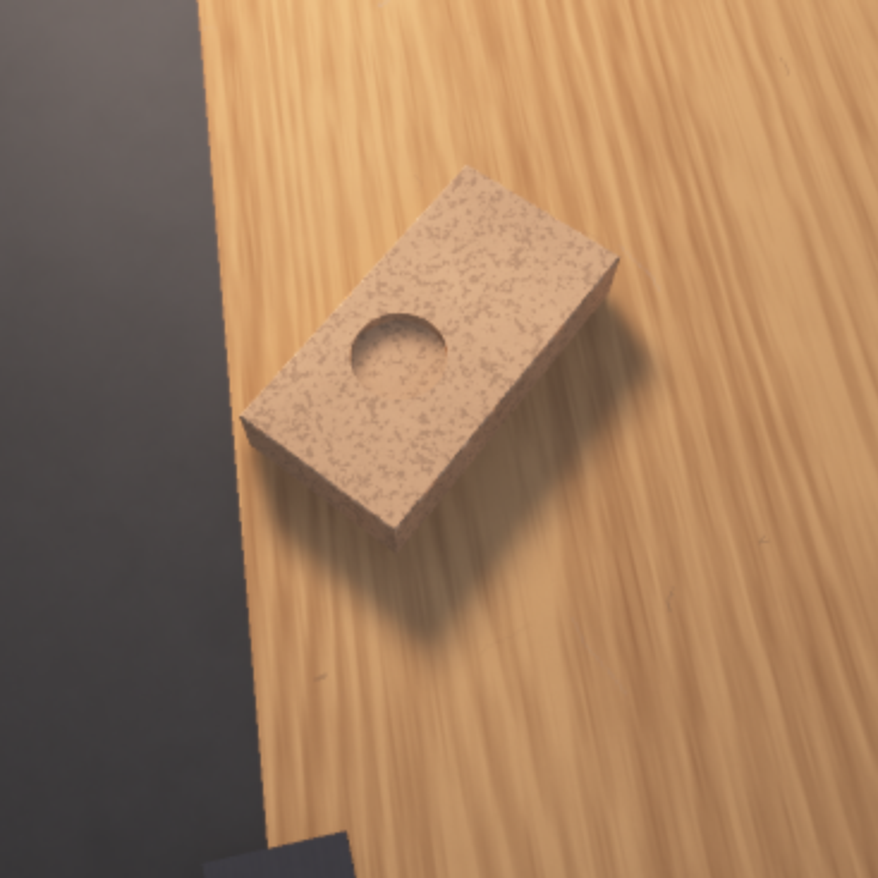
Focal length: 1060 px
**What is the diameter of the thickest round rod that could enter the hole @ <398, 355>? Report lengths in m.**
0.026

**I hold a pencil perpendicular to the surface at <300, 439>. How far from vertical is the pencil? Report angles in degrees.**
1

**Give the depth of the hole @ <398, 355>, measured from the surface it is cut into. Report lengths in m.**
0.004

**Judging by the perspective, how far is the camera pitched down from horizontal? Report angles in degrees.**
67

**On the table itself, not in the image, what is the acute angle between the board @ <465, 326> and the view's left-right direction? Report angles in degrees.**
53

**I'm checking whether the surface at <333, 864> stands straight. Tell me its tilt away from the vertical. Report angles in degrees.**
90

